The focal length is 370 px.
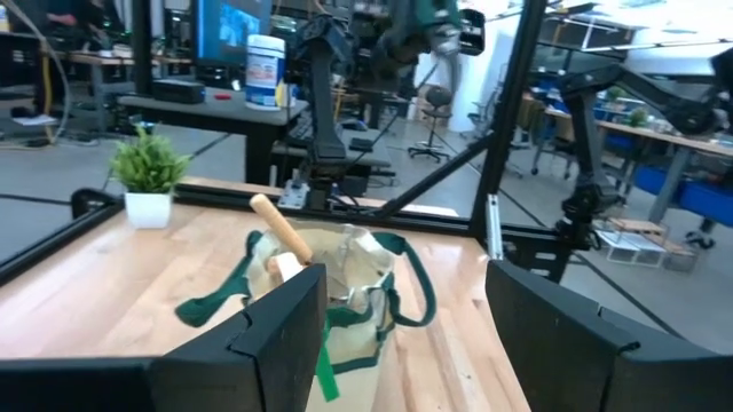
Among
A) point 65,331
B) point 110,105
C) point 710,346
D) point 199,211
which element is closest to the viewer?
point 65,331

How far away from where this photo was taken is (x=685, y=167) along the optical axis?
11.116ft

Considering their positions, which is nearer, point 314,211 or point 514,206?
point 314,211

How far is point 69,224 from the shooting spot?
583mm

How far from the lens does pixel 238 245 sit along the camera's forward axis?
0.645 meters

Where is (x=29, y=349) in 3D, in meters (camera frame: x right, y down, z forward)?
(-0.347, 0.143, 0.375)

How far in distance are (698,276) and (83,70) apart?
246.62 inches

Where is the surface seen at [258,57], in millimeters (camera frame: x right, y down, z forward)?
(-330, -451, 1097)

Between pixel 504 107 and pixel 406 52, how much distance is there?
13.56 inches

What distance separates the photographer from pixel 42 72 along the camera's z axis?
3797mm

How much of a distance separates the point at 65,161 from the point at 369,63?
3871 millimetres

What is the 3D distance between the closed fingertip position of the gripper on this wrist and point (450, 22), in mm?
384

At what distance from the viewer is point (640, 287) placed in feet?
8.614

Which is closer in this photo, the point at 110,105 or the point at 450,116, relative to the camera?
the point at 110,105

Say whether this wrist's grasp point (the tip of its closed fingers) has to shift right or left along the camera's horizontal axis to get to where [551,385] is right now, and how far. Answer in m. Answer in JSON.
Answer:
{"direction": "right", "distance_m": 0.028}

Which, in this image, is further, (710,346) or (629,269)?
(629,269)

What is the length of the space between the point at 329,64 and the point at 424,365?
1.988 ft

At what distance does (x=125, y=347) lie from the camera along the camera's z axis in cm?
39.7

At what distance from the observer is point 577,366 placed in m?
0.067

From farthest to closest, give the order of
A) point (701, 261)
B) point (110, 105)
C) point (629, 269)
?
point (110, 105) → point (701, 261) → point (629, 269)

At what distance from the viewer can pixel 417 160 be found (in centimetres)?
517.9

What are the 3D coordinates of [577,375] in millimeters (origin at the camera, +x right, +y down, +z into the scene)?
(38, 30, 67)

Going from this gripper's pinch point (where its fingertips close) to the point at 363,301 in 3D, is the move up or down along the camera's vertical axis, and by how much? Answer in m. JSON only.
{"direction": "down", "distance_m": 0.052}

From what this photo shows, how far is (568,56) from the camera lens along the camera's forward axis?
5014 mm

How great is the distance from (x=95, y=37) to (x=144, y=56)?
3976 mm

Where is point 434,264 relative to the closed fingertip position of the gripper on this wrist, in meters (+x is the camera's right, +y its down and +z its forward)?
(0.110, 0.083, 0.577)

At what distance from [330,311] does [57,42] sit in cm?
503.1
